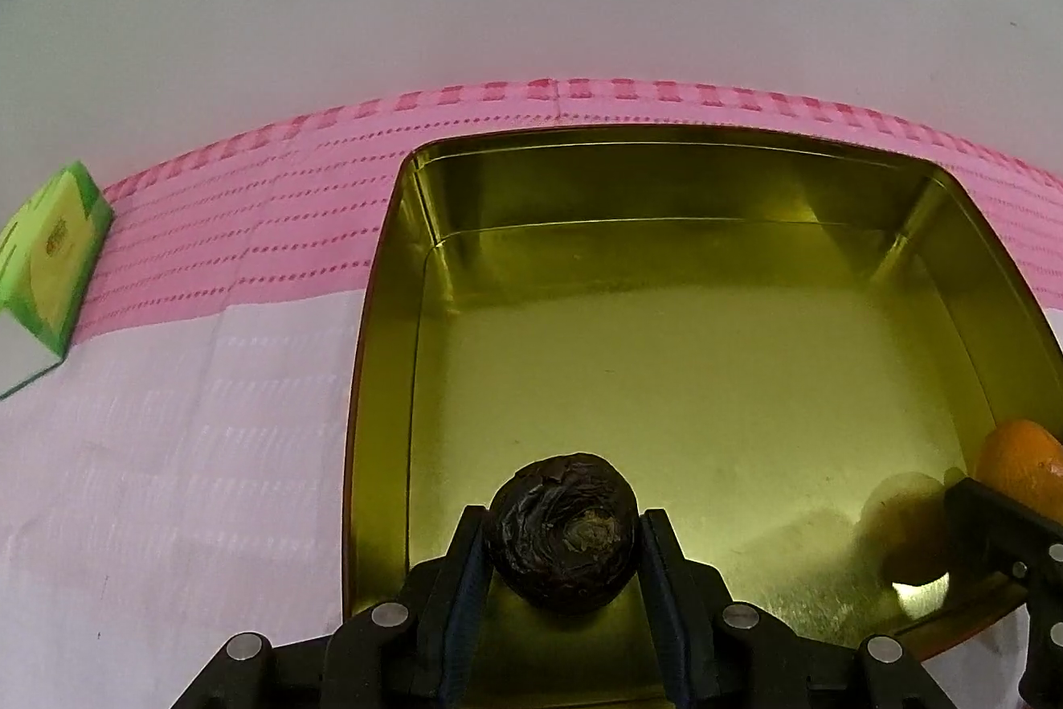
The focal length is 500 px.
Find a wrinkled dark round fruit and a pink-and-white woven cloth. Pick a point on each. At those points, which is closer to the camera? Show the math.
Wrinkled dark round fruit: pixel (562, 538), depth ≈ 10.0 cm
Pink-and-white woven cloth: pixel (147, 506), depth ≈ 13.6 cm
Compare the depths: 10.0 < 13.6
Answer: wrinkled dark round fruit
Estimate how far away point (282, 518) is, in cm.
13.7
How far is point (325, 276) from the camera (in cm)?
18.2
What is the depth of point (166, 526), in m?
0.13
